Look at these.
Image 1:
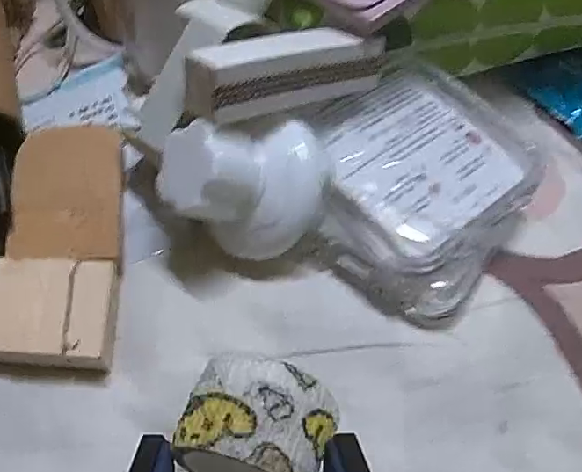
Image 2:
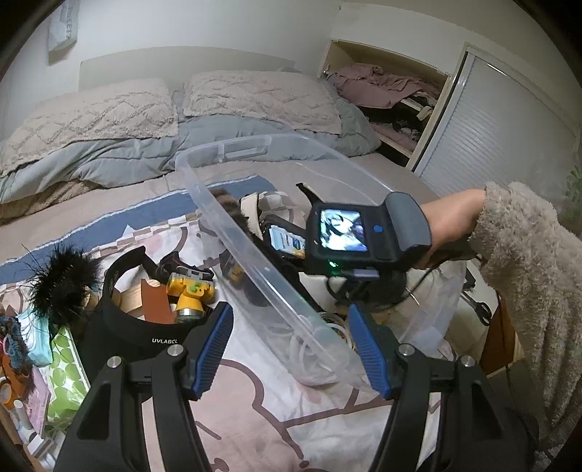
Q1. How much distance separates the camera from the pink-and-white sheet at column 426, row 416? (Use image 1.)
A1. 6.2in.

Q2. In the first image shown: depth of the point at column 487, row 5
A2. 7.0in.

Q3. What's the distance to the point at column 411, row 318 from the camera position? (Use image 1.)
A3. 6.7in.

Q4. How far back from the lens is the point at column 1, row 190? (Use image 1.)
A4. 6.6in.

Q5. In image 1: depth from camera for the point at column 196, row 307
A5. 6.9in.

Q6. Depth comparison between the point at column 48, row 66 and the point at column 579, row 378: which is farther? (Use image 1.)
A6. The point at column 48, row 66.

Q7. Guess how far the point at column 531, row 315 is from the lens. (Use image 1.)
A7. 6.8in.

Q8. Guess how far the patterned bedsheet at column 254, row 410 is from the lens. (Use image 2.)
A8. 9.3in.

